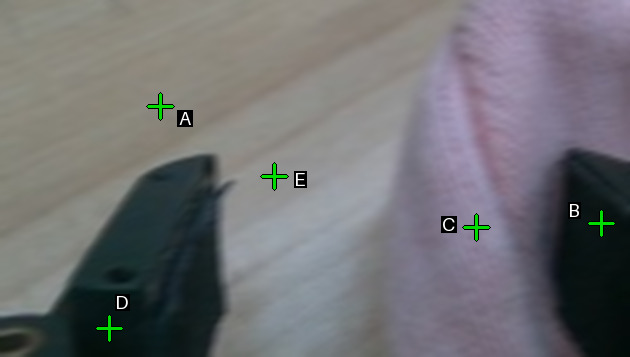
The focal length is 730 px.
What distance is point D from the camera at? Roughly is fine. 3 inches
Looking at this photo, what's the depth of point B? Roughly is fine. 3 inches
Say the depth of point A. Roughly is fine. 6 inches
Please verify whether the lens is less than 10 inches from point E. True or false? True
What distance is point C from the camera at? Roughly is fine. 4 inches
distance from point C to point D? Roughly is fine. 2 inches
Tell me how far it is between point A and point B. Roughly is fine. 4 inches
